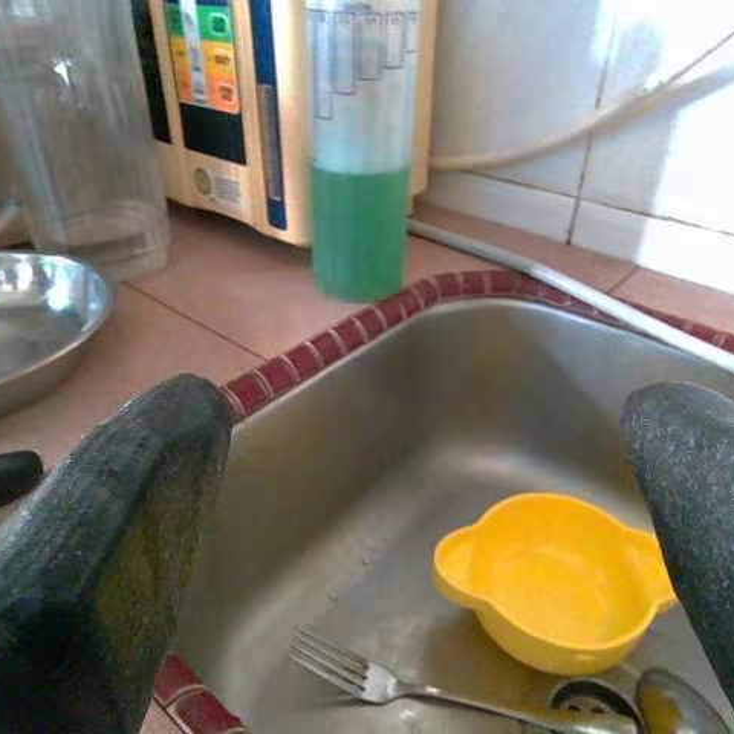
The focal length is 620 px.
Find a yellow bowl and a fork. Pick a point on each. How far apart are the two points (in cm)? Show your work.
Yellow bowl: pixel (566, 584), depth ~ 37.6 cm
Fork: pixel (360, 676), depth ~ 34.8 cm
Offset in the image plane ~ 13.3 cm
Depth offset = 37.6 - 34.8 = 2.8 cm
Distance = sqrt(offset in the image plane**2 + depth offset**2) = sqrt(13.3**2 + 2.8**2) = 13.6 cm
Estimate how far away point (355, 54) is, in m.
0.310
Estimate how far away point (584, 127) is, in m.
0.428
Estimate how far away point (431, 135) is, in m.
0.513
